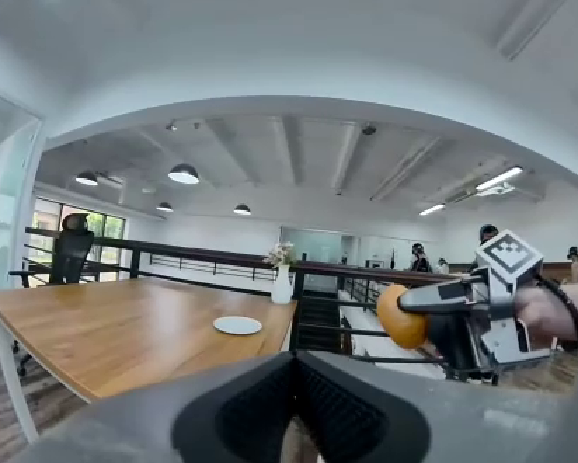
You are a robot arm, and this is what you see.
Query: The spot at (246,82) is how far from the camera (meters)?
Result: 1.439 m
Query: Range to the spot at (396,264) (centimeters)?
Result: 548.0 cm
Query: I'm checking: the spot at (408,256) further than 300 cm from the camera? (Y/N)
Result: Y
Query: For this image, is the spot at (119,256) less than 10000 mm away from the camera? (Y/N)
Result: Y
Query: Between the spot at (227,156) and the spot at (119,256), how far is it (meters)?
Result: 5.017 m
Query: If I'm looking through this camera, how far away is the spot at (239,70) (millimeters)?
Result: 1473 mm
